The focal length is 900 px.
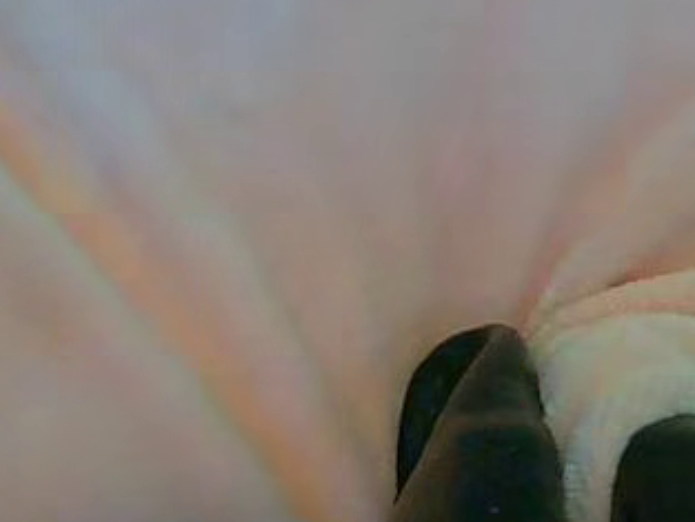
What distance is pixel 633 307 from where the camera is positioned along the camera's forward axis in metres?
0.095

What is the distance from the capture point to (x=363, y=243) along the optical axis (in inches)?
3.82

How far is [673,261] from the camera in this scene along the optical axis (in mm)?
103

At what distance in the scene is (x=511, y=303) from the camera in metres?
0.098

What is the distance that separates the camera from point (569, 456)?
0.239 feet

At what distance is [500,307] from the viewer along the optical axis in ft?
0.321

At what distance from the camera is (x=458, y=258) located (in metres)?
0.100

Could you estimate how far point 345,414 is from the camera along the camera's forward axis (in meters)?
0.088

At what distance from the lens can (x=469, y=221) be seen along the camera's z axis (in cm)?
10.1
